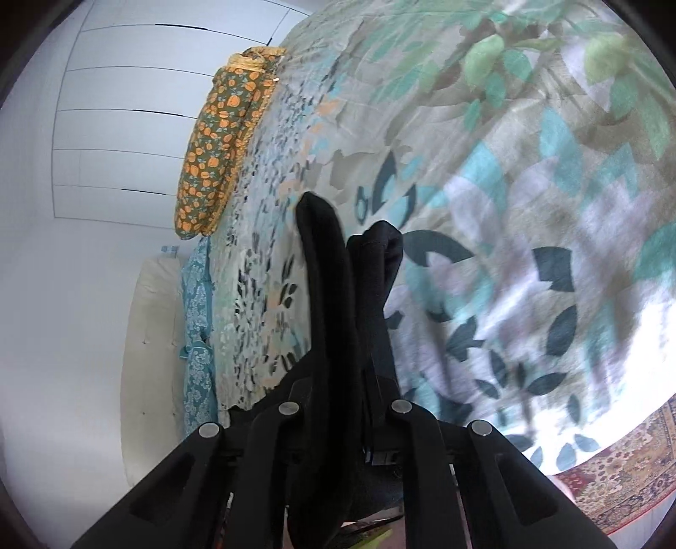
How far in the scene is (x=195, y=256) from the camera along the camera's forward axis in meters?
1.426

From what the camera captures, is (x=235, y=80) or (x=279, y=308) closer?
(x=279, y=308)

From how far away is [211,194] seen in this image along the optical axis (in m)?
1.029

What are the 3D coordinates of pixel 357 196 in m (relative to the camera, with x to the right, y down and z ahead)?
(0.015, -0.093, 0.243)

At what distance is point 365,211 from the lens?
227 millimetres

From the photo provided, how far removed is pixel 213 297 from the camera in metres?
1.104

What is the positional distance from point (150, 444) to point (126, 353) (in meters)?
0.569

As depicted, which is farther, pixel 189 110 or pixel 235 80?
pixel 189 110

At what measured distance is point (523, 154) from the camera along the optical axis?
103mm

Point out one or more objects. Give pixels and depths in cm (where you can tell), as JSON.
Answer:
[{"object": "bedspread", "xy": [507, 210], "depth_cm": 11.5}, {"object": "patterned rug", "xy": [625, 473]}, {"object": "black pants", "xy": [334, 295]}]

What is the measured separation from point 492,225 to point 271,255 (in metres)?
0.394

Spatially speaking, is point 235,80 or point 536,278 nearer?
point 536,278

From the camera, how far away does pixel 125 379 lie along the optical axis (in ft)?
3.348

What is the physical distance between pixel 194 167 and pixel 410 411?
1201 mm

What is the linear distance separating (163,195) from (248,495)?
2707 mm

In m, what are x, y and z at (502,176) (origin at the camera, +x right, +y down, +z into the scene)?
(0.091, -0.064, 0.116)

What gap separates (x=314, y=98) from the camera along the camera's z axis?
14.73 inches

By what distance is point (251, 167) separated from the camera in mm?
744
